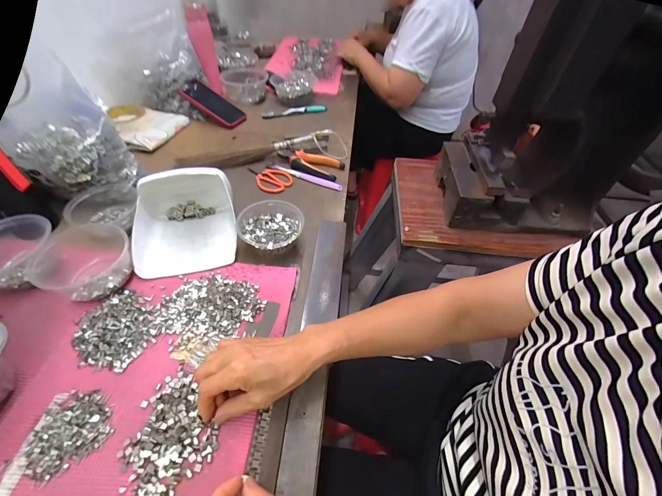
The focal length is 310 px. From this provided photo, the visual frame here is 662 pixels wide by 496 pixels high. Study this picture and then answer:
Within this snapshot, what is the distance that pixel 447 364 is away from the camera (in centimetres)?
54.8

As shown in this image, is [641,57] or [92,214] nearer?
[641,57]

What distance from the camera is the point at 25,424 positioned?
0.325 m

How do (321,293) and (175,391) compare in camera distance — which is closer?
(175,391)

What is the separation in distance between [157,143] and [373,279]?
3.007ft

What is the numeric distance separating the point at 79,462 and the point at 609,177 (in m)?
0.861

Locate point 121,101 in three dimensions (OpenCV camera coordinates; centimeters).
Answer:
(-55.1, -38.5, 80.1)

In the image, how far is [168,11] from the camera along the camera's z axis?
73.3cm

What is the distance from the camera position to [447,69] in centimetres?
100.0

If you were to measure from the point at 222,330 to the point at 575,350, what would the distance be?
14.80 inches

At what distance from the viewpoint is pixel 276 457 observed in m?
0.309

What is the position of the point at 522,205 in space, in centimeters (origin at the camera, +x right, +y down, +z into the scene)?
(36.1, -8.1, 57.4)

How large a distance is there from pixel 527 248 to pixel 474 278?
11.51 inches

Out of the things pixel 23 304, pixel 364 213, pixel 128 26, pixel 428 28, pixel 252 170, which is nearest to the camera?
pixel 23 304

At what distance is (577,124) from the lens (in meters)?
0.494

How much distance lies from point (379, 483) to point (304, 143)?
0.687 meters

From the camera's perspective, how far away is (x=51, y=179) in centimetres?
48.4

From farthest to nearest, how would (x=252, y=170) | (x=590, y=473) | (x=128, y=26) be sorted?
(x=128, y=26), (x=252, y=170), (x=590, y=473)

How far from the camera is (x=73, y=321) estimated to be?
1.333 ft

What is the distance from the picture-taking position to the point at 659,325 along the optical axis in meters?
0.203

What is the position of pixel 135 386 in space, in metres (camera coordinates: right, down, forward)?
(-0.227, 0.162, 0.355)

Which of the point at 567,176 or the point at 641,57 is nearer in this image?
the point at 641,57

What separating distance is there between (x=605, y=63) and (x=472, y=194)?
246 mm
